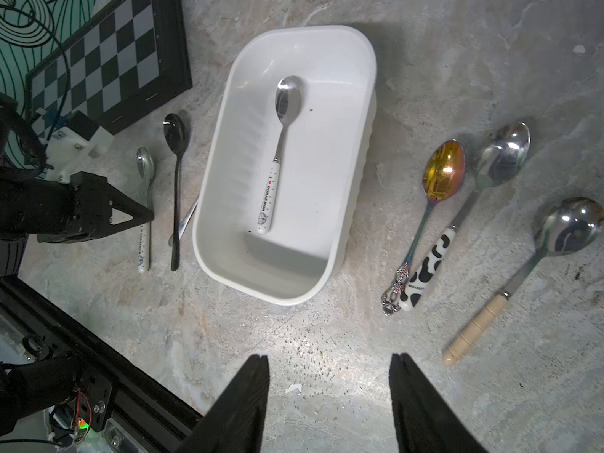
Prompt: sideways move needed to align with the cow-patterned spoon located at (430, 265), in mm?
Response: Approximately 97mm right.

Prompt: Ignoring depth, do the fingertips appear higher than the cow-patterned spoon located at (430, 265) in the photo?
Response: No.

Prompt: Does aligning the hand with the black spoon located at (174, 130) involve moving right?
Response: No.

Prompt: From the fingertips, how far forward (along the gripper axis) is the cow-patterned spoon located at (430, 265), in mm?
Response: Close to 129mm.

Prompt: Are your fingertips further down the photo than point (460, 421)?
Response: No.

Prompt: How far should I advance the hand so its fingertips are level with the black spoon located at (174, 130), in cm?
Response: About 31.8cm, forward only.

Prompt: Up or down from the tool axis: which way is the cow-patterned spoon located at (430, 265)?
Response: You'd move down.

